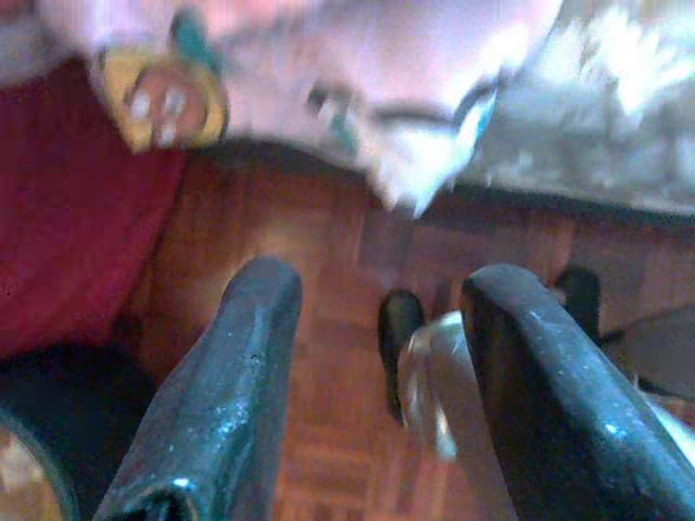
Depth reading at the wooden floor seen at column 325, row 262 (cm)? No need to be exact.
67 cm
